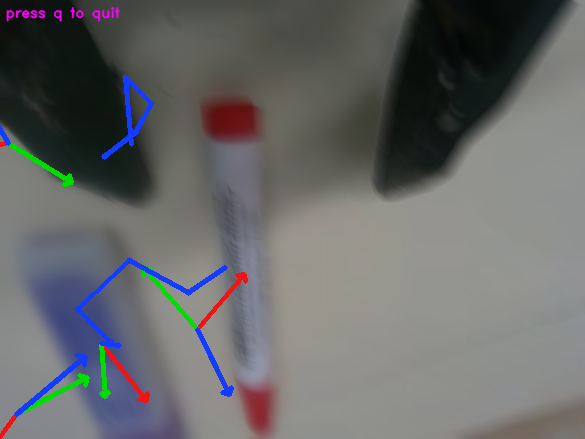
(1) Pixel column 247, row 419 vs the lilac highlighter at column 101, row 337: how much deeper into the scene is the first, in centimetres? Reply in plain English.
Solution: Taking the lilac highlighter at column 101, row 337 as the reference, pixel column 247, row 419 is farther away by 4.2 cm.
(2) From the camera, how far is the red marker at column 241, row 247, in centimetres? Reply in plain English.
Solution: The red marker at column 241, row 247 sits 10.4 cm from the camera.
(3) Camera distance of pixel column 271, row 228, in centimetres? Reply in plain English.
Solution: The camera's distance to pixel column 271, row 228 comes out to 11.2 cm.
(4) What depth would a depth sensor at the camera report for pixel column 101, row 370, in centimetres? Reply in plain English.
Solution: The camera is separated from pixel column 101, row 370 by 11.2 cm.
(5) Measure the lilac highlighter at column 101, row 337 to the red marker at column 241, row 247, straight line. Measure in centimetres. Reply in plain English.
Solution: In the real scene, the lilac highlighter at column 101, row 337 and the red marker at column 241, row 247 are separated by 5.2 cm, point to point.
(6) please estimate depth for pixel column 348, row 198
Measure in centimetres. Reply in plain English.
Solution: Seen from the camera, pixel column 348, row 198 lies at a depth of 11.1 cm.
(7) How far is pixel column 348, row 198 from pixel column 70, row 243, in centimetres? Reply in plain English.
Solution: A string stretched from pixel column 348, row 198 to pixel column 70, row 243 would measure 8.1 cm.
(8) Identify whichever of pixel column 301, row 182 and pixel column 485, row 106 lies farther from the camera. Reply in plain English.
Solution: Of pixel column 301, row 182 and pixel column 485, row 106, the one farther from the camera is pixel column 301, row 182.
